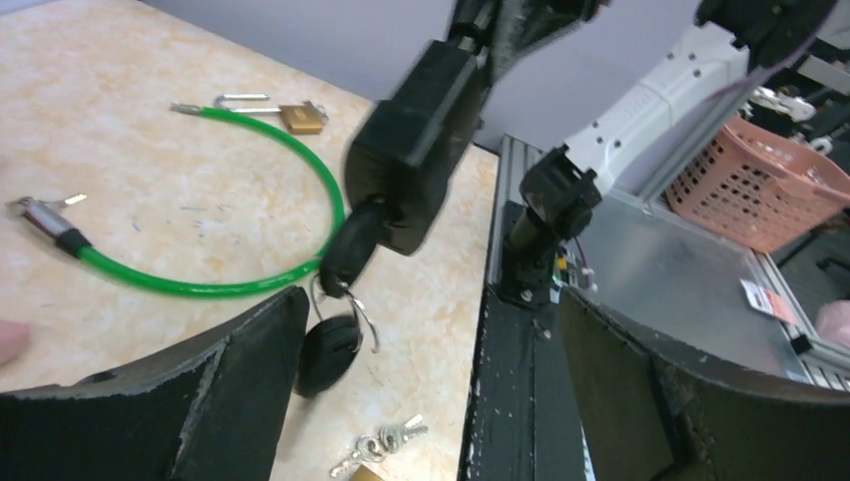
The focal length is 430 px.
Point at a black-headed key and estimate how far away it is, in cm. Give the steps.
Position in the image: (346, 256)
Endpoints: (323, 292), (382, 197)
Size in the image = sqrt((382 - 323)^2 + (292 - 197)^2) = 112 px
Physical size: about 3.0 cm
Depth = focal length * physical size / size in the image = 430 * 3.0 / 112 = 11.5 cm
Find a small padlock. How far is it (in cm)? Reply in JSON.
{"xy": [301, 117], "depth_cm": 61.5}
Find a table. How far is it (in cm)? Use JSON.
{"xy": [149, 179], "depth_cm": 46.2}
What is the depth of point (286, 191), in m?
0.523
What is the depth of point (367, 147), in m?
0.109
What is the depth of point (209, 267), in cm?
41.6
